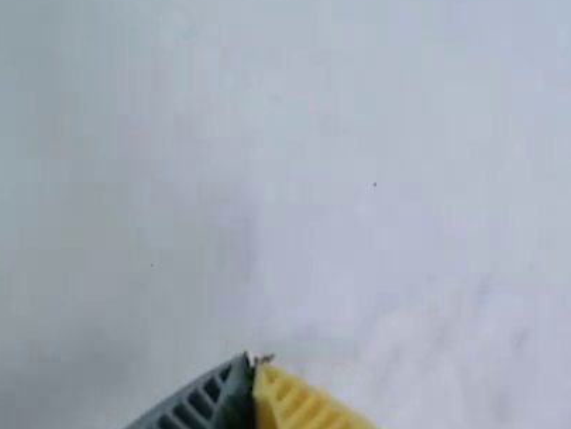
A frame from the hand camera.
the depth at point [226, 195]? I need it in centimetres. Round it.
Roughly 19 cm.

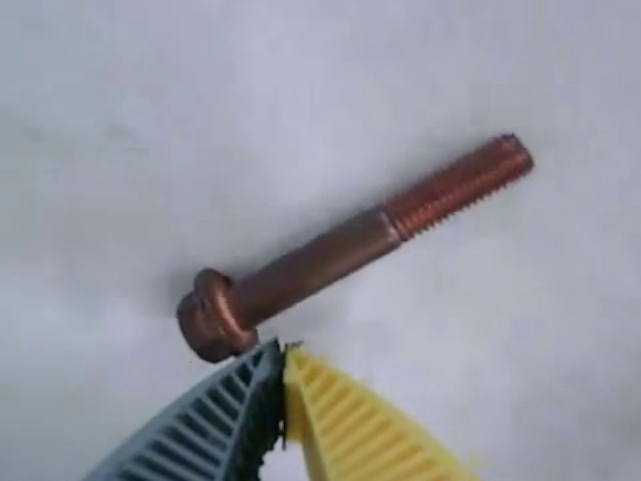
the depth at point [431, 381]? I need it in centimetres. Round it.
Roughly 14 cm.

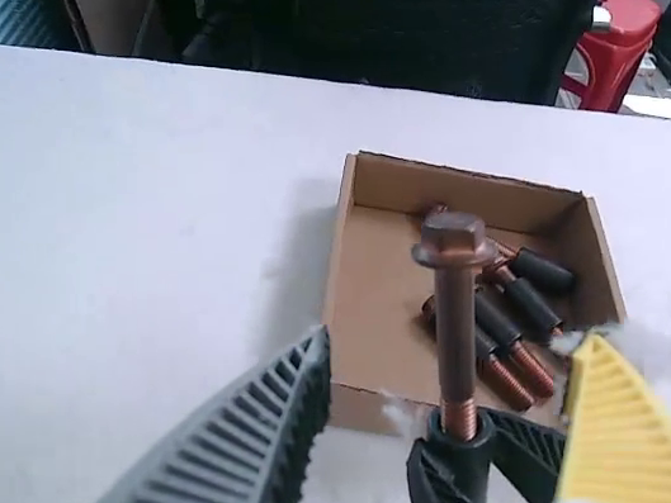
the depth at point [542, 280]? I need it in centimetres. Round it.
Roughly 34 cm.

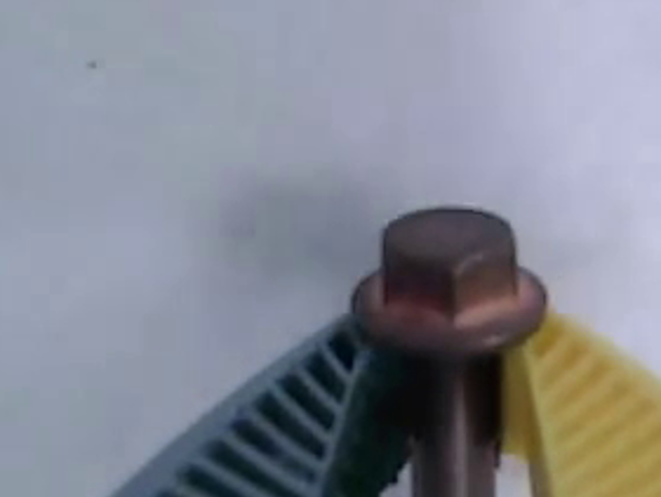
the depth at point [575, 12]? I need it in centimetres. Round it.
Roughly 13 cm.

